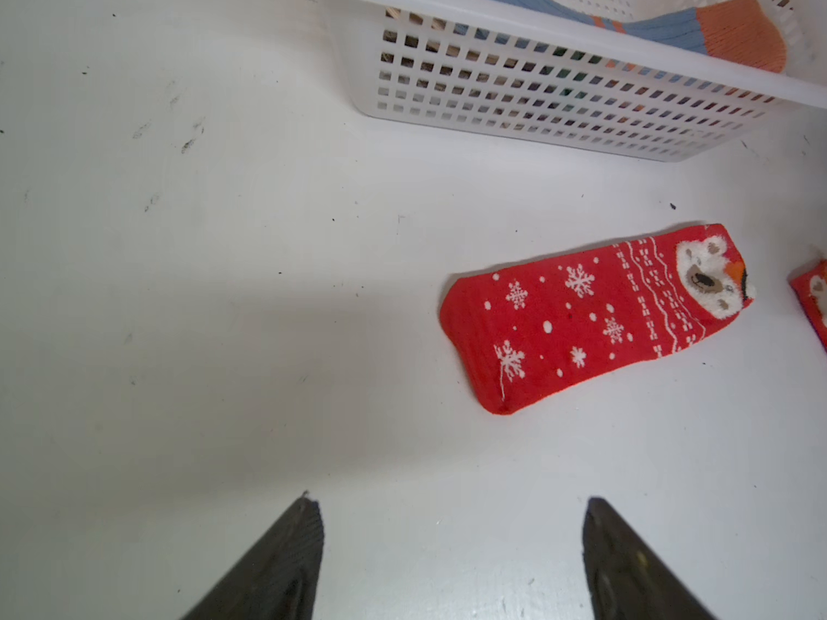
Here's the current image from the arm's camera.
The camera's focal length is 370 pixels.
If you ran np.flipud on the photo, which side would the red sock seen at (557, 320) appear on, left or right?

right

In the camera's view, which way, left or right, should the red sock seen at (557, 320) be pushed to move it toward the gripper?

left

